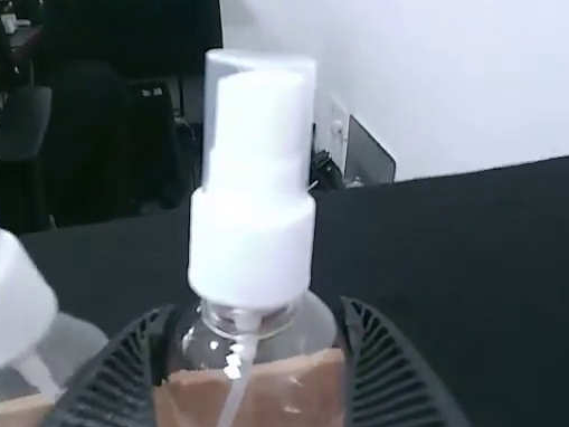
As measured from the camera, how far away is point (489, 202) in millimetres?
285

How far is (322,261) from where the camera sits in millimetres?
254

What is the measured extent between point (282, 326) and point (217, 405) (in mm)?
24

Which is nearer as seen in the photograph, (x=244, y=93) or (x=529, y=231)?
(x=244, y=93)

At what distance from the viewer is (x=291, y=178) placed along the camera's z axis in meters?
0.10

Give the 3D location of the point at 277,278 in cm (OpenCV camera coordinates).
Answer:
(-0.1, 1.3, 10.2)

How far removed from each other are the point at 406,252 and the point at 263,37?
45.05 inches

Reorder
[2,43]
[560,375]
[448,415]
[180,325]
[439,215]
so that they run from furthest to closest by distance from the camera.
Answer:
[2,43] > [439,215] > [560,375] > [180,325] > [448,415]

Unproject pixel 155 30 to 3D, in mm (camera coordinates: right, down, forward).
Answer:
(-328, -466, 1316)

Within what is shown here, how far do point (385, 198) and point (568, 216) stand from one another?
0.10 meters

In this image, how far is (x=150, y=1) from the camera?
127.4 cm

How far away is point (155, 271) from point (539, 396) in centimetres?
17.5

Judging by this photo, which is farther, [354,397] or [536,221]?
[536,221]

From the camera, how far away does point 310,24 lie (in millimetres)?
1065

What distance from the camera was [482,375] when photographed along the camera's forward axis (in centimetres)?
20.2

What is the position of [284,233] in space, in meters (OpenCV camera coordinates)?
(0.000, 0.004, 0.098)

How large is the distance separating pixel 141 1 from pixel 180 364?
132.5 cm

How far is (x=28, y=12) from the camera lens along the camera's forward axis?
943 millimetres

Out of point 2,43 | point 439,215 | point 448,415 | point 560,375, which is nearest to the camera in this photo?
point 448,415

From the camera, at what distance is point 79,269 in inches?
9.95

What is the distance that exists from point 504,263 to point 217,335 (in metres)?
0.18

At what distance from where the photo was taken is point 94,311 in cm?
23.2

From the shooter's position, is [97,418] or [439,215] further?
[439,215]
